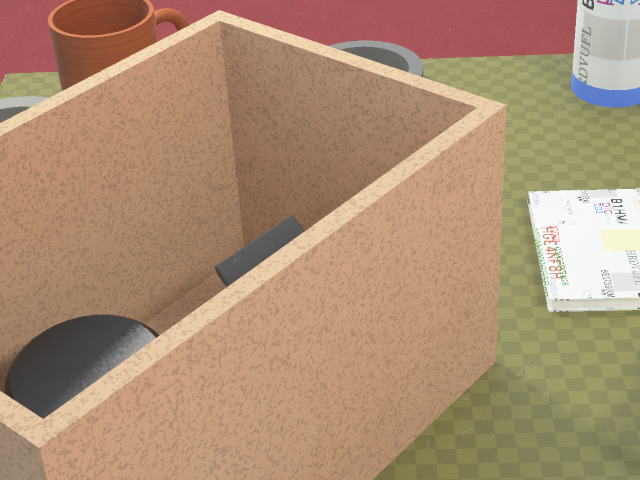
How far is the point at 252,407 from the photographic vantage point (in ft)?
1.75

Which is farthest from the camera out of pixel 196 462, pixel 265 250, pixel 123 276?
pixel 123 276

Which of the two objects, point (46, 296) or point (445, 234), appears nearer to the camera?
point (445, 234)

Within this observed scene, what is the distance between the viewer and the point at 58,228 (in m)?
0.67

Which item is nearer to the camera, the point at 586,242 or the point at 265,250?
the point at 265,250

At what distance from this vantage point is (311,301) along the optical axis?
0.54 metres

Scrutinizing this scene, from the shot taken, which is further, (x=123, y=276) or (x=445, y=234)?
(x=123, y=276)

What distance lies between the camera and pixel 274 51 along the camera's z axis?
0.69 m

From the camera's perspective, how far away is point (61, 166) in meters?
0.66

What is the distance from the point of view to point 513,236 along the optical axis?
0.81 m

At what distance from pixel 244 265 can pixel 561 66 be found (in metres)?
0.45

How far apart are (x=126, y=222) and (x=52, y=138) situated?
0.276ft

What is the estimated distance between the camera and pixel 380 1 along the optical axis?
2728 millimetres

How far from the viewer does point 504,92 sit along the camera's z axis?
0.97m

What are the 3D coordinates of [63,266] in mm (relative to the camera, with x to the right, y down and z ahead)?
(-143, 15, 684)

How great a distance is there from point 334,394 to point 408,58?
456 millimetres

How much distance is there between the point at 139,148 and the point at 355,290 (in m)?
0.19

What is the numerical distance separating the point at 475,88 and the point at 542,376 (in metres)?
0.34

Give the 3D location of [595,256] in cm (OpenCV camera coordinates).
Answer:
(17.4, 1.0, 77.6)

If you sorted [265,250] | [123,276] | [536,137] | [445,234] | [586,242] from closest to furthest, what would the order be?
[445,234], [265,250], [123,276], [586,242], [536,137]

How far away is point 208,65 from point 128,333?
0.17m

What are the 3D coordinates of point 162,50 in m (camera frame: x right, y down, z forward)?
(-0.088, -0.106, 0.686)

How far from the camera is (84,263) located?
69.6cm
